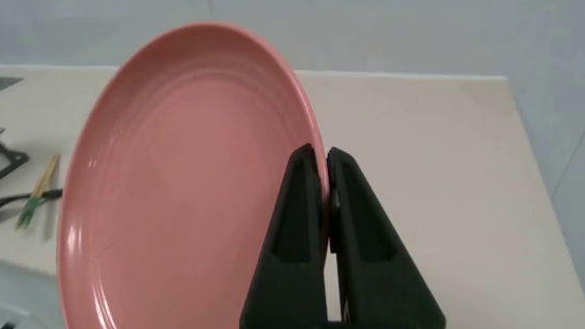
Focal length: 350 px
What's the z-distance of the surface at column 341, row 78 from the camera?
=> Depth: 0.730 metres.
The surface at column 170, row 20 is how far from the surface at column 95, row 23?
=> Close to 0.250 metres.
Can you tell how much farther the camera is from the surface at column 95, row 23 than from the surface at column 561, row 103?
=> Around 0.262 metres deeper.
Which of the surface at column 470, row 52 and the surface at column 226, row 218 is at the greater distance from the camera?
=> It's the surface at column 470, row 52.
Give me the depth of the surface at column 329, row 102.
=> I'd say 0.658 metres.
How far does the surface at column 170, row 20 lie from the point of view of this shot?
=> 0.828 metres or so.
